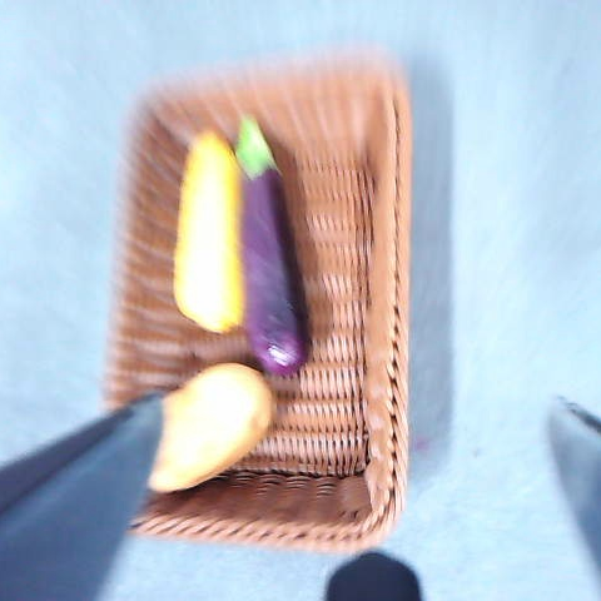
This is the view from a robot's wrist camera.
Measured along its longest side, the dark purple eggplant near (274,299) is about 6.6 inches.
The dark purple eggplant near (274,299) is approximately 1.3 inches in width.
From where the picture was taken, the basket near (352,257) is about 15.5 inches away.
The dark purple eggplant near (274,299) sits 14.1 inches from the camera.
